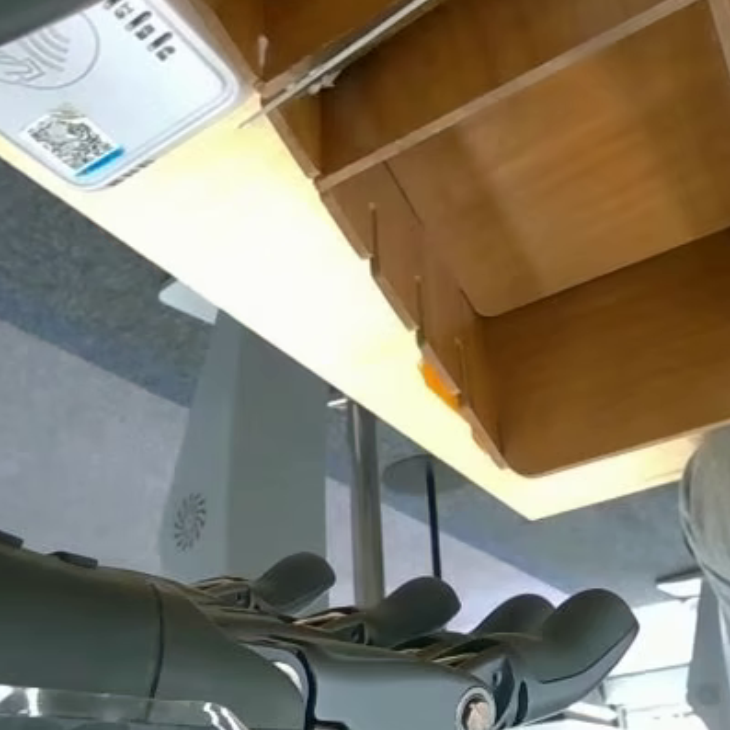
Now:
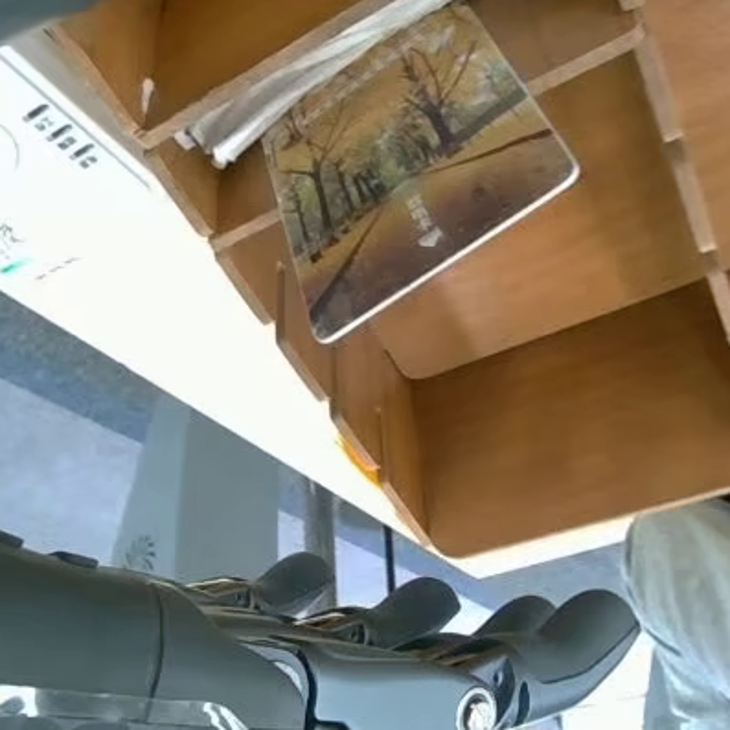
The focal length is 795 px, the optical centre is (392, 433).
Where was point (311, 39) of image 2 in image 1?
out of view
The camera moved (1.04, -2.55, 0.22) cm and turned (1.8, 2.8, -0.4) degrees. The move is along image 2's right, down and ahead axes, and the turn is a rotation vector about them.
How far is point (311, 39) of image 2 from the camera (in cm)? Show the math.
Match in image 1: out of view, so can't triangulate
Depth by eye ≈ 14.3 cm
